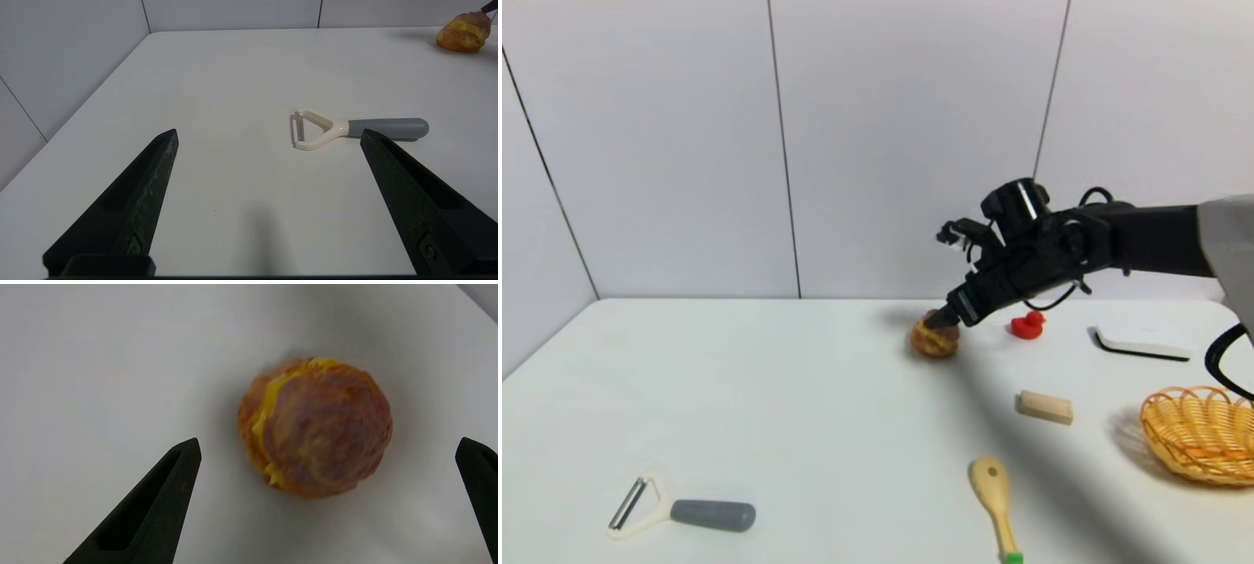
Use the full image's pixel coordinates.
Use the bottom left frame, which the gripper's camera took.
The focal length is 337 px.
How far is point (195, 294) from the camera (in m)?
0.22
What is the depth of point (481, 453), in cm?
10.5
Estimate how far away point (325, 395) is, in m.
0.15
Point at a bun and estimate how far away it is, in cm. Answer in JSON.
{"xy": [316, 428], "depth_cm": 14.5}
